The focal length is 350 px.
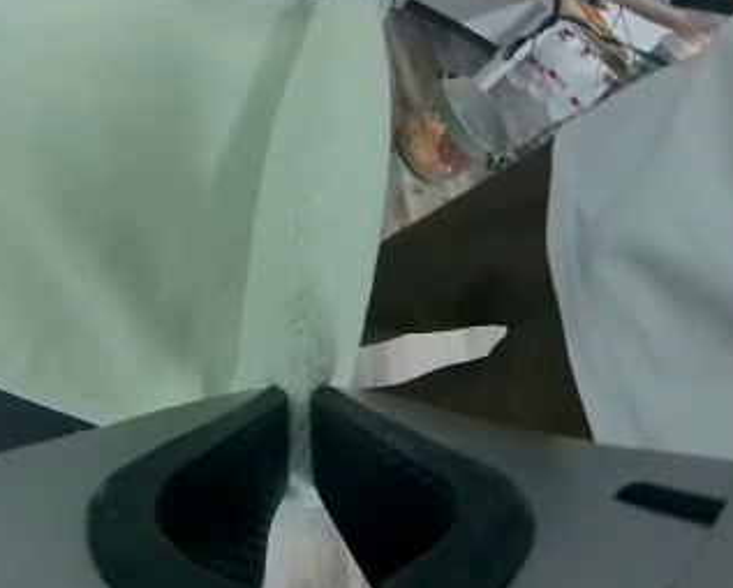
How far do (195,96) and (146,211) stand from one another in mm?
71

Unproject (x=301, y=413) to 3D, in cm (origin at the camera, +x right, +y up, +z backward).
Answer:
(-2.1, -4.1, -11.7)

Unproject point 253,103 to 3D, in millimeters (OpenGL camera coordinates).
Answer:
(-59, 104, -163)

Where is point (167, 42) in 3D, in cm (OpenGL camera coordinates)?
(-10.6, 13.8, -13.9)

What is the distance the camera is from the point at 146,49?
13.1cm

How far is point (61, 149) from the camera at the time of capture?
0.104 metres

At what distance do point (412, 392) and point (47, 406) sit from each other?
33.7cm

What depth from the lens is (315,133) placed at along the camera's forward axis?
0.146 meters

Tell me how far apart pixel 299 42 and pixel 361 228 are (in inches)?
6.06

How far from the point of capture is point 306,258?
0.137 metres

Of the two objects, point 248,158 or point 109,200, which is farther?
point 248,158

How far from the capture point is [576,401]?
0.213m

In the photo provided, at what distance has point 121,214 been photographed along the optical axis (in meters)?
0.118

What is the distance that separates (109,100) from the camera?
0.118 m

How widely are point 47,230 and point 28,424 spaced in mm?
76

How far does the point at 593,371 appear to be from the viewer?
0.655ft

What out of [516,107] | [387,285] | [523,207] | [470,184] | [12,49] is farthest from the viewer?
[516,107]

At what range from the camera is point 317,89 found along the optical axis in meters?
0.154

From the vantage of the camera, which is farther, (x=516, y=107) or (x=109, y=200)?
(x=516, y=107)

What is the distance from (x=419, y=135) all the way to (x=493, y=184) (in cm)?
102.7

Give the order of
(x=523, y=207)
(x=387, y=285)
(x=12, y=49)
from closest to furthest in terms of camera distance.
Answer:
(x=12, y=49)
(x=523, y=207)
(x=387, y=285)

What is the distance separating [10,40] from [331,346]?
0.724 feet

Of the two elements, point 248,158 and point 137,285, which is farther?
point 248,158
